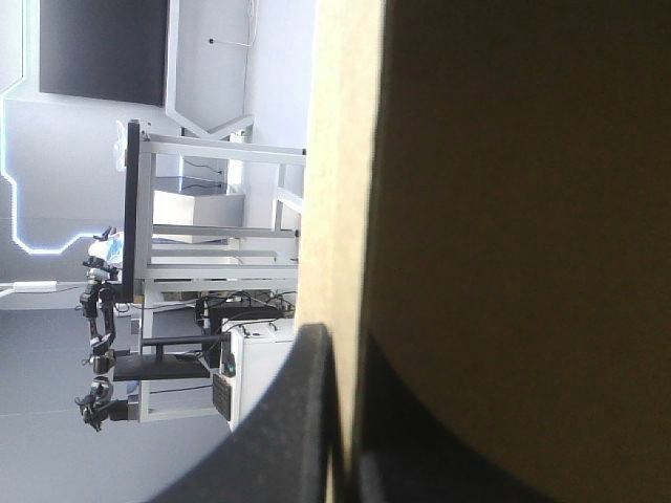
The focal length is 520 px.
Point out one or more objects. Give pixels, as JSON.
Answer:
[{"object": "box", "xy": [504, 209]}]

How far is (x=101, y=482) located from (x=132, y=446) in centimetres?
29.1

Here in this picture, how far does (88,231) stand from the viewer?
4.393m

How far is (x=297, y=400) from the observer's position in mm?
84

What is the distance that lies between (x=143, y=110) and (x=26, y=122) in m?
0.900

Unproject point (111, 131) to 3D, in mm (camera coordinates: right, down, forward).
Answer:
(-1812, -779, 4309)

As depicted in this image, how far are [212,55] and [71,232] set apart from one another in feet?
6.182

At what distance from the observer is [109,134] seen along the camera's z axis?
4.311 m

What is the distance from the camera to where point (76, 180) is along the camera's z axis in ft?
14.169

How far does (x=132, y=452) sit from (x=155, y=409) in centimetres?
29.6

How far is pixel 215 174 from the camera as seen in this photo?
405.6 centimetres

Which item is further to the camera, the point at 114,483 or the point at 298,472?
the point at 114,483

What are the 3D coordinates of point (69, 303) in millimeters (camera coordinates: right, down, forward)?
(-2337, 696, 4675)

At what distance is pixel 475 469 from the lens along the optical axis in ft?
0.210

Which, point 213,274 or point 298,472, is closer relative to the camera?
point 298,472

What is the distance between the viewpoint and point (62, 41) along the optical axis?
4.118 m

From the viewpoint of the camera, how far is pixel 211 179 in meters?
4.043

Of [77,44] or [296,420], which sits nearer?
[296,420]
